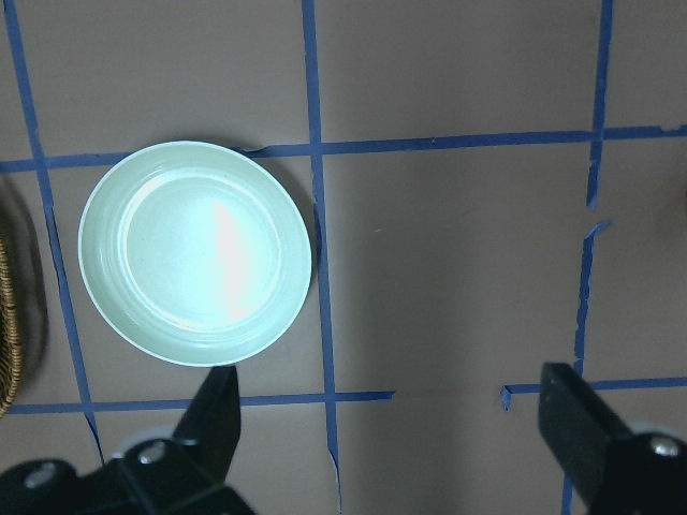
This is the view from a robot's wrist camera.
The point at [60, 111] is 0 mm above the table.
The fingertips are 293 mm off the table.
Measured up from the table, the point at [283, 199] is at 17 mm.
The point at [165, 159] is 15 mm above the table.
